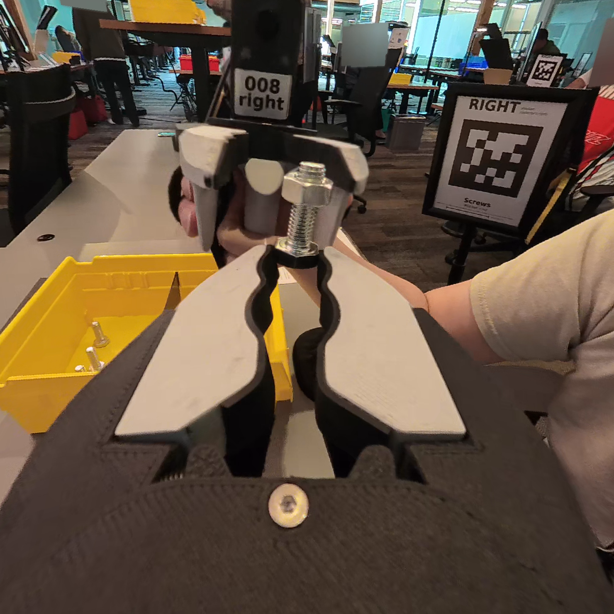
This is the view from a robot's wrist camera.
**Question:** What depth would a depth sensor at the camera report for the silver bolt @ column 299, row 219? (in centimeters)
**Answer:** 11.5cm.

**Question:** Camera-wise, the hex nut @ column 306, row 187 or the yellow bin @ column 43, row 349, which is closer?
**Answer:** The hex nut.

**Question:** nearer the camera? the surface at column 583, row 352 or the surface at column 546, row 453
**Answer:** The surface at column 546, row 453.

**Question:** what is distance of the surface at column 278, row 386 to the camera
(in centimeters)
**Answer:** 36.8cm.

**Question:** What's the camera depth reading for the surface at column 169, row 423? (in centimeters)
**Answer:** 6.7cm.

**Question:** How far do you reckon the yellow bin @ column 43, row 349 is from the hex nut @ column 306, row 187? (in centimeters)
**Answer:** 42.8cm.

